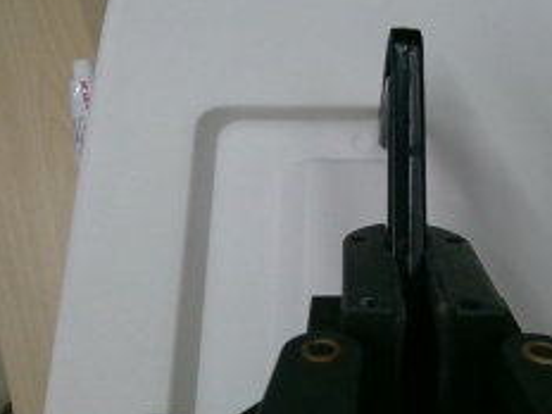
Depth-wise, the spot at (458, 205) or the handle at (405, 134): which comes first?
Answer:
handle at (405, 134)
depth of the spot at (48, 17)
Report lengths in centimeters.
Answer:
41.9
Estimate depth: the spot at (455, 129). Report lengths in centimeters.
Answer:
17.4
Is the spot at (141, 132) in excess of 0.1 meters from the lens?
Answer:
yes
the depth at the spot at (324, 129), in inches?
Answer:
7.5
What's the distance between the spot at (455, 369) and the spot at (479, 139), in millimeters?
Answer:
119
